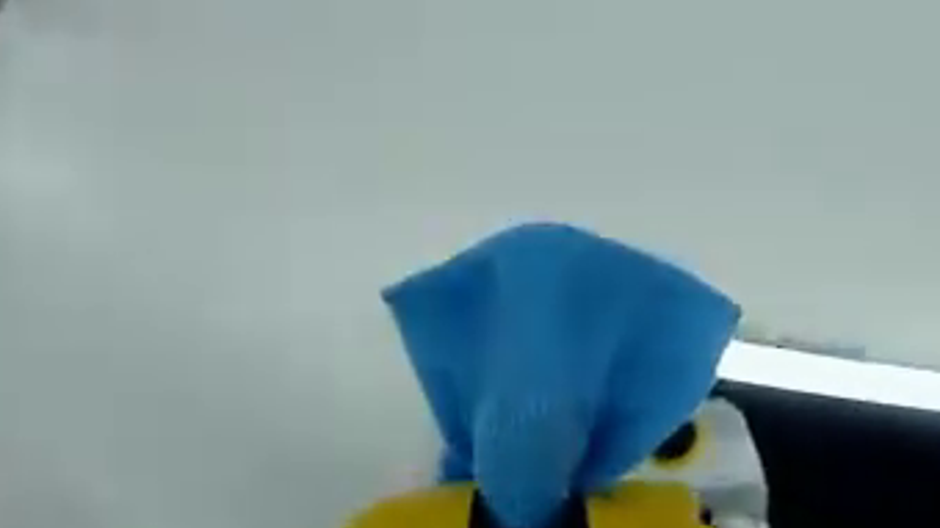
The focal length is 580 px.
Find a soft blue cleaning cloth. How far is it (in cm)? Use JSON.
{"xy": [562, 346], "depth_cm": 10.2}
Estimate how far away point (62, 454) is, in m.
0.184
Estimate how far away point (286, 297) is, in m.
0.176
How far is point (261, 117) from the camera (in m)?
0.208
